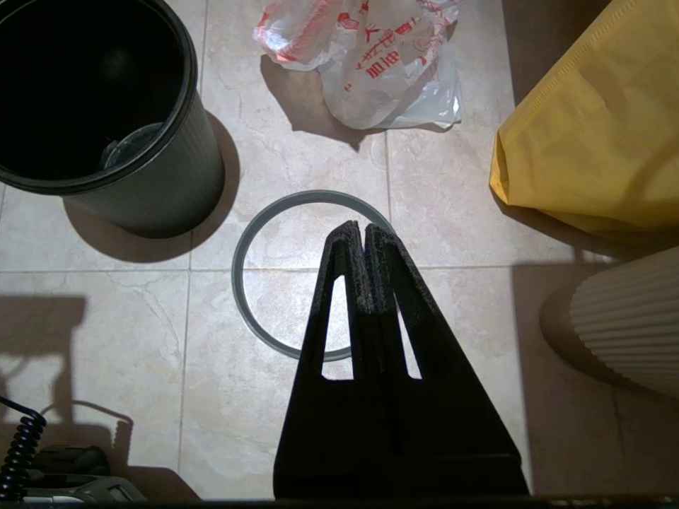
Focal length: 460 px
> How far off is the point at [660, 412] from whoever took this picture?
About 25.7 inches
> the point at [34, 401] or the point at [581, 137] nearer to camera
The point at [581, 137]
> Tell me how far into the scene the point at [547, 25] sits, measured from the camera.
About 30.5 inches
> How far from the camera would you say the point at [514, 231] is?
About 27.8 inches
> Let me check the distance from the point at [259, 427] to the point at [581, 137].
About 22.0 inches
> Check: the point at [72, 448] nearer than 39 inches to camera? True or false?
True
